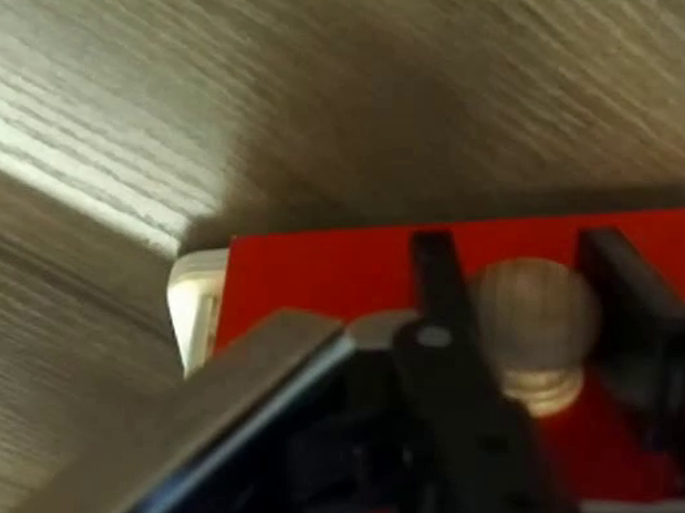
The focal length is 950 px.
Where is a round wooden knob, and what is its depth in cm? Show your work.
Position in the image: (536, 299)
Endpoints: (530, 259), (553, 413)
Span in the image = sqrt((553 - 530)^2 + (413 - 259)^2) = 156 px
Real span ≈ 2.6 cm
Distance = focal length * real span / span in the image = 950 * 2.6 / 156 = 15.8 cm
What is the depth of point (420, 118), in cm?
20.3
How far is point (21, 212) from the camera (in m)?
0.22
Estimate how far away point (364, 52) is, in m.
0.19
